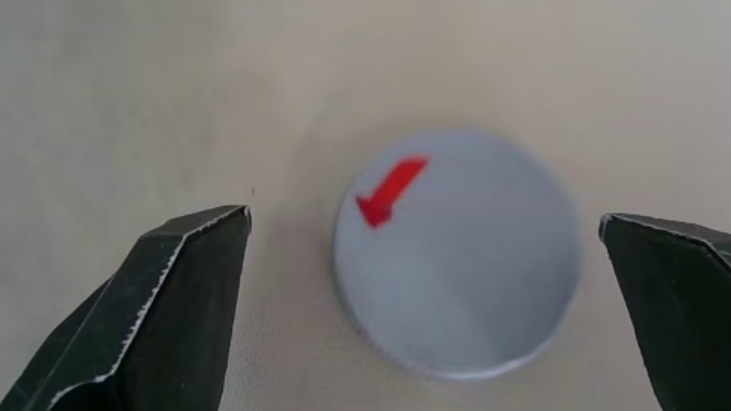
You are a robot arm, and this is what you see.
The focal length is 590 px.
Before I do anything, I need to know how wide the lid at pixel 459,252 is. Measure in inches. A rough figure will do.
around 2 in
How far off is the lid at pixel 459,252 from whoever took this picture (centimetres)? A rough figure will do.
around 12 cm
